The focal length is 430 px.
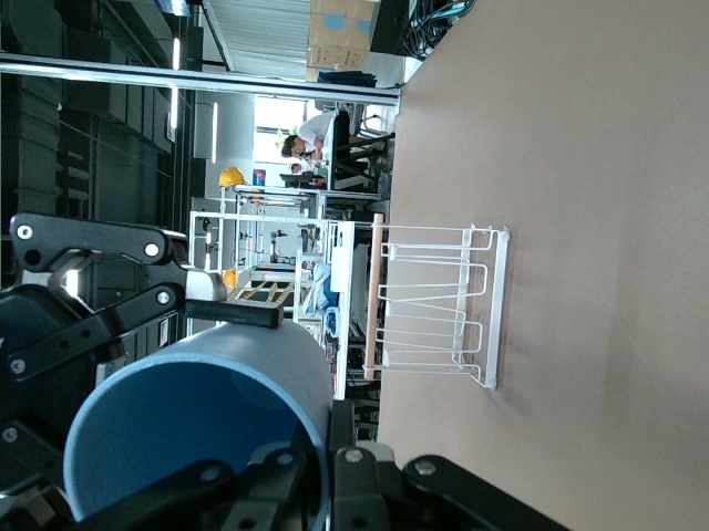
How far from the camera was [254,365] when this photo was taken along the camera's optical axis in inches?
5.24

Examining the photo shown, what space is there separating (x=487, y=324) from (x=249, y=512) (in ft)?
1.989

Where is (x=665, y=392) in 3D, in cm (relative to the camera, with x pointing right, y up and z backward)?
(24.7, -10.0, -34.0)

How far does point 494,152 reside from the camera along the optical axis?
2.162 ft

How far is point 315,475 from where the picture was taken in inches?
5.10

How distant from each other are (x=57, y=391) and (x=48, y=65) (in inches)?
54.07

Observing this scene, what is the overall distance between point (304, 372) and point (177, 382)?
63 millimetres

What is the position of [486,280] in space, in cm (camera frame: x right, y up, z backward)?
(19.9, -2.0, -65.8)

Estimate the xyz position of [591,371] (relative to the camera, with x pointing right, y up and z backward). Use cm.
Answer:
(23.5, -10.5, -42.8)

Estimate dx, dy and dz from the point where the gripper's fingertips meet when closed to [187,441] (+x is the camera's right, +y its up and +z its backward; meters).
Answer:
(-0.062, -0.016, -0.020)

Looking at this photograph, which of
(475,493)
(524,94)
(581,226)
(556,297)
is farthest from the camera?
(524,94)

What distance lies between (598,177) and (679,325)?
0.547 feet

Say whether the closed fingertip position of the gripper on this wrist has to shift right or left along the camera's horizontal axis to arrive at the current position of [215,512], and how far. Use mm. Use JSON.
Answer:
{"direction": "left", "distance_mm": 24}

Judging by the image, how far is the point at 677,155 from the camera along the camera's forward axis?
1.106 feet

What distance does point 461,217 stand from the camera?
0.788m

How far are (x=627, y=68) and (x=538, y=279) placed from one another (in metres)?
0.242

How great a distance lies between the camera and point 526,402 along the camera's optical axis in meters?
0.542

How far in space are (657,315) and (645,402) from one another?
74 mm

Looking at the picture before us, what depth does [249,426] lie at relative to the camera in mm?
209

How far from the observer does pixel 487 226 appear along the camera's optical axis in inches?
26.50

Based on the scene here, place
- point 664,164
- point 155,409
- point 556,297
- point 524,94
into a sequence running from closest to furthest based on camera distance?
point 155,409
point 664,164
point 556,297
point 524,94

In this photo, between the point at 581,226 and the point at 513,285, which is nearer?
the point at 581,226

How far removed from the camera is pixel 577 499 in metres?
0.437

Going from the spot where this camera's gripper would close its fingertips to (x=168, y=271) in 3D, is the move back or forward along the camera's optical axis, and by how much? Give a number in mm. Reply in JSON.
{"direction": "forward", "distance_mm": 57}

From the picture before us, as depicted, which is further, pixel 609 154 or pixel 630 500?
pixel 609 154

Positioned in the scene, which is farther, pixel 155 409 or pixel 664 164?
pixel 664 164

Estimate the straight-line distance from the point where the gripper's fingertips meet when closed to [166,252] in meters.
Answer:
0.126
